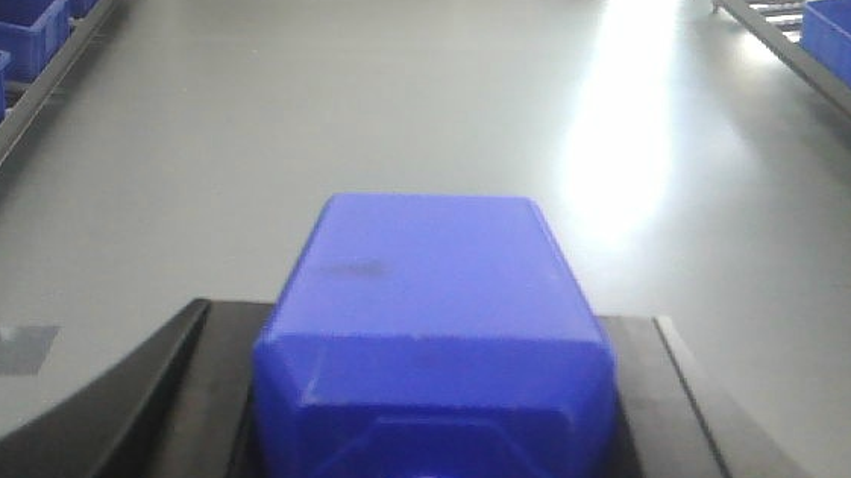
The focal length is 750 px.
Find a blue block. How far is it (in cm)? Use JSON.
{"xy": [434, 361], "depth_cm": 8.5}
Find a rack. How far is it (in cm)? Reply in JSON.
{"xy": [768, 12], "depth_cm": 282.8}
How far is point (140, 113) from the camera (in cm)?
232.7
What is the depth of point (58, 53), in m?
2.138
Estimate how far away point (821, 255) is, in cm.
186.8
